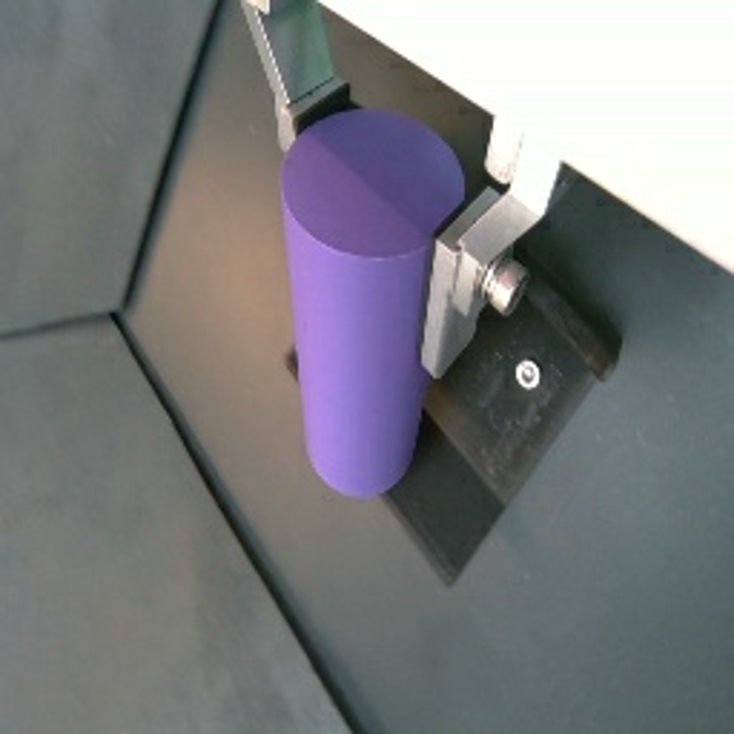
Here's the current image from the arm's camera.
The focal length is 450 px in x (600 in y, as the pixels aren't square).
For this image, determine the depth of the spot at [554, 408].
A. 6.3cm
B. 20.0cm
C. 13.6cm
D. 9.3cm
B.
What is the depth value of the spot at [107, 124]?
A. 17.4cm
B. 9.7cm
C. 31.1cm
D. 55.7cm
C.
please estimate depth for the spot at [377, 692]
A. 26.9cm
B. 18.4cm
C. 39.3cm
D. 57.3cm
A.
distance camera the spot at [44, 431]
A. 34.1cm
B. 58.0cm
A.
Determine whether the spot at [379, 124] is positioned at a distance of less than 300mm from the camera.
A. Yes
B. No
A.
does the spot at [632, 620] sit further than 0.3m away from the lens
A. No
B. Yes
A.
